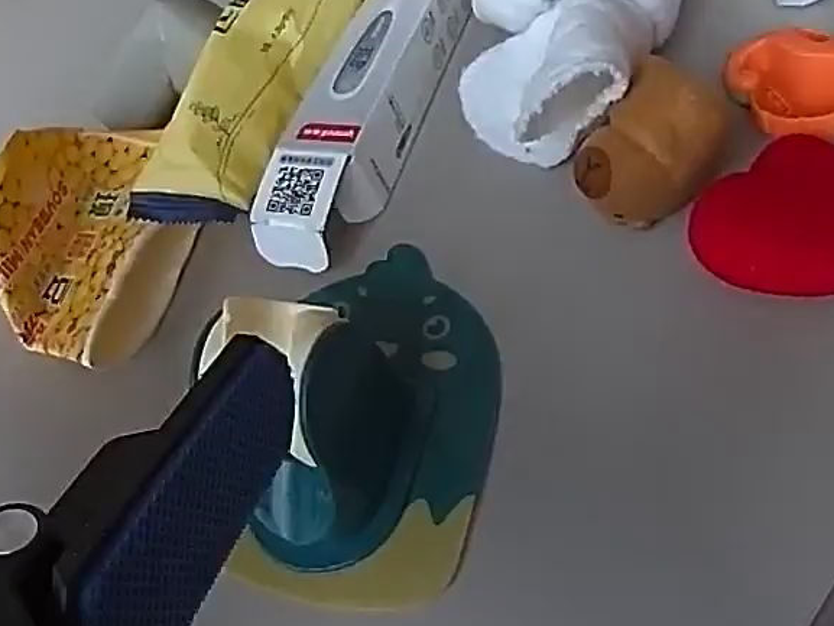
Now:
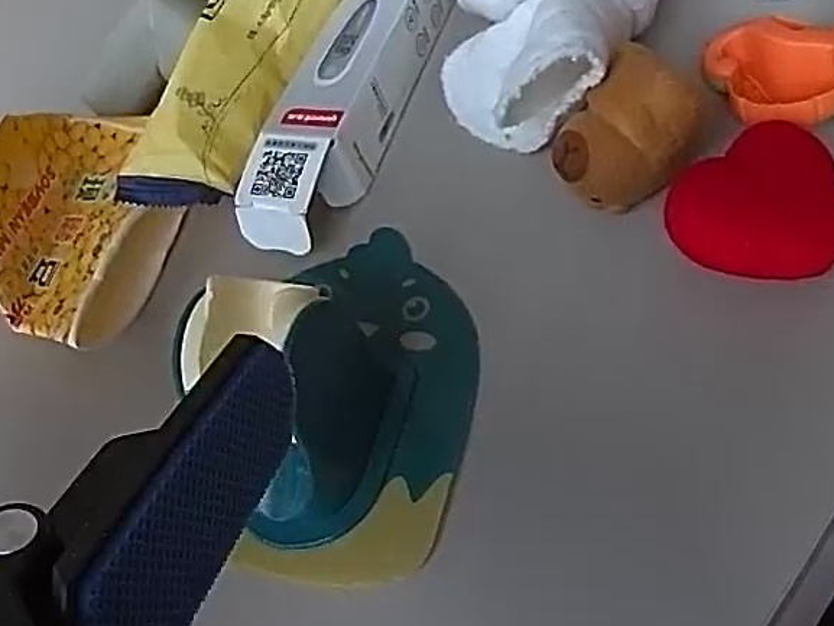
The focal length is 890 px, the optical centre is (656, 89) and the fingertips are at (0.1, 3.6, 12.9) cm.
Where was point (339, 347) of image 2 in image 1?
[359, 367]
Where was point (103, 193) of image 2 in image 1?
[116, 208]
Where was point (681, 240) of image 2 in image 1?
[705, 256]
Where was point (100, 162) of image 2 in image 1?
[112, 177]
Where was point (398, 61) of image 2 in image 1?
[415, 74]
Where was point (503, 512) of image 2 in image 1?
[528, 535]
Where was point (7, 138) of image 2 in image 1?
[18, 153]
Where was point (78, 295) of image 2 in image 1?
[92, 314]
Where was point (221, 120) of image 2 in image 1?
[236, 135]
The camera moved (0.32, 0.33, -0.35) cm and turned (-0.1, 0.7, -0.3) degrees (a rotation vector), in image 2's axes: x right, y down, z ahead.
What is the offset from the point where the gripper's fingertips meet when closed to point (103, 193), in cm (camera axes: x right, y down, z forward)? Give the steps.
Match in image 1: (116, 208)
Lens distortion: too large to triangulate
Depth ≈ 25.5 cm
Right of the camera ≈ -18.5 cm
Down from the camera ≈ 3.5 cm
Offset = (right, down, depth) - fingertips = (-18.5, 3.5, 25.5) - (0.1, 3.6, 12.9) = (-18.6, -0.1, 12.6) cm
Between the fingers? no
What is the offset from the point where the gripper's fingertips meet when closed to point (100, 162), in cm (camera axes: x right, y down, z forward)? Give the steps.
Match in image 1: (112, 177)
Lens distortion: too large to triangulate
Depth ≈ 26.6 cm
Right of the camera ≈ -19.4 cm
Down from the camera ≈ 2.6 cm
Offset = (right, down, depth) - fingertips = (-19.4, 2.6, 26.6) - (0.1, 3.6, 12.9) = (-19.5, -1.0, 13.7) cm
Between the fingers? no
